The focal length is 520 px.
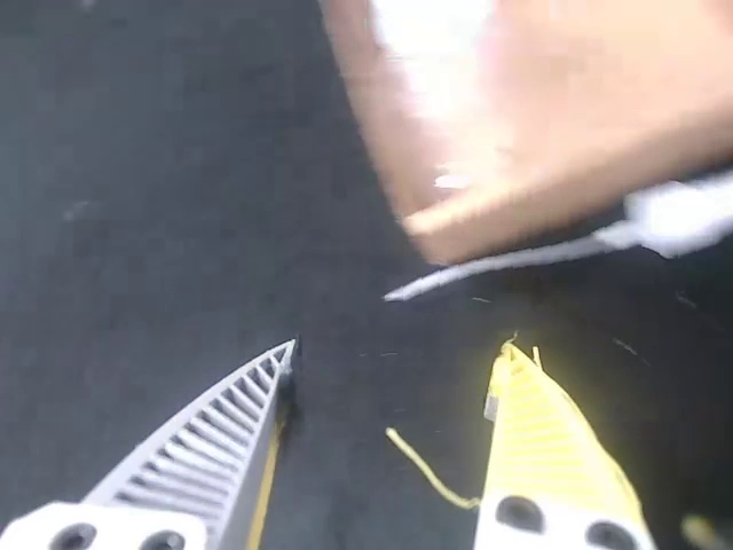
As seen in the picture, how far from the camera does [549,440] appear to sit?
9.2 cm

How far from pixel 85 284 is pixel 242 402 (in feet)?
0.904

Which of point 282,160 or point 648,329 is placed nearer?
point 648,329

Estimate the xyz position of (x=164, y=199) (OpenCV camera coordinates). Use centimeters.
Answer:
(-12.0, -4.3, 33.1)

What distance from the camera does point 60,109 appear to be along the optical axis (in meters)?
0.401

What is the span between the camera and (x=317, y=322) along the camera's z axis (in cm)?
26.5

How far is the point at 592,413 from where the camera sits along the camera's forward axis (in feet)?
0.685

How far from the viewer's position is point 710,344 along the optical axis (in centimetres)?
20.0

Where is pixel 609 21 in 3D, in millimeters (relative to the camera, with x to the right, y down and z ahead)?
(125, -121, 256)

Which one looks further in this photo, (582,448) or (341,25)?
(341,25)

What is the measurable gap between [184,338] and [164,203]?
0.302 feet

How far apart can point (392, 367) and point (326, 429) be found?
0.140 feet

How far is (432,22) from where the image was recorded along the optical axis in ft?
0.964

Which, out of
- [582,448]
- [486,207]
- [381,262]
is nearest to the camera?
[582,448]

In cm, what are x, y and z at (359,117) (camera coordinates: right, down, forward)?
(0.3, -8.5, 29.4)

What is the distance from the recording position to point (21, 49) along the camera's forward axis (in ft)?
1.470

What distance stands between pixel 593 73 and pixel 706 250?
99mm

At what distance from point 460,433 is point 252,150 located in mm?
200

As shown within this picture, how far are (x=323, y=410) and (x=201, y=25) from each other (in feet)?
0.928

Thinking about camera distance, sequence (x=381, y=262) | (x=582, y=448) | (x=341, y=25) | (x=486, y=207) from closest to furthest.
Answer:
1. (x=582, y=448)
2. (x=486, y=207)
3. (x=381, y=262)
4. (x=341, y=25)

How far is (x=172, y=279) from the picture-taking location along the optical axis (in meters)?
0.309

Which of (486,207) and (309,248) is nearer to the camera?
(486,207)

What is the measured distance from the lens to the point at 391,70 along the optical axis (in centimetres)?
29.5
